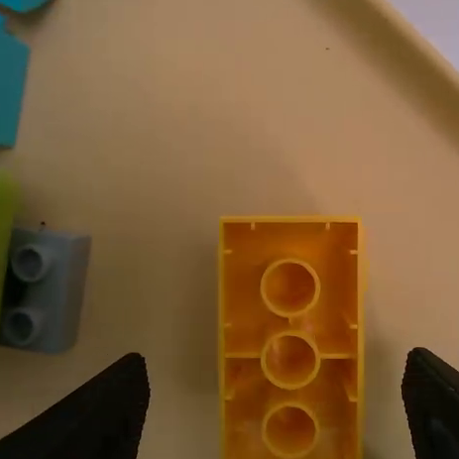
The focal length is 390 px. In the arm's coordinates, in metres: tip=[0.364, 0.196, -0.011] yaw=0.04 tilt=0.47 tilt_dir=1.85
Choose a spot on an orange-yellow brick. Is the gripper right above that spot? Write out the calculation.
Orange-yellow brick: at (290, 286)
Going straight down, the gripper lands at: (277, 372)
Offset right in the image ≈ 0.004 m
Offset up in the image ≈ 0.022 m
Image right, in the arm's axes = (cos(yaw), sin(yaw)) = (cos(0.04), sin(0.04)) = (0.999, 0.040)
Image up, in the arm's axes = (-sin(yaw), cos(yaw)) = (-0.040, 0.999)
Move = offset right × image right + offset up × image up = 0.004 × (0.999, 0.040) + 0.022 × (-0.040, 0.999) = (0.003, 0.022) m
Goal = tip + move = (0.364, 0.196) + (0.003, 0.022) = (0.367, 0.218) m
Distance to move = √(0.003² + 0.022²) = 0.022 m
Lined up (within 0.02 m)? 0.022 ≥ 0.02, so no
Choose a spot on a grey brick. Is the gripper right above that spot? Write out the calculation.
Grey brick: at (56, 286)
Going straight down, the gripper lands at: (277, 372)
Offset right in the image ≈ -0.060 m
Offset up in the image ≈ 0.019 m
Image right, in the arm's axes = (cos(yaw), sin(yaw)) = (cos(0.04), sin(0.04)) = (0.999, 0.040)
Image up, in the arm's axes = (-sin(yaw), cos(yaw)) = (-0.040, 0.999)
Move = offset right × image right + offset up × image up = -0.060 × (0.999, 0.040) + 0.019 × (-0.040, 0.999) = (-0.061, 0.017) m
Goal = tip + move = (0.364, 0.196) + (-0.061, 0.017) = (0.303, 0.213) m
Distance to move = √((-0.061)² + 0.017²) = 0.063 m
Lined up (within 0.02 m)? 0.063 ≥ 0.02, so no
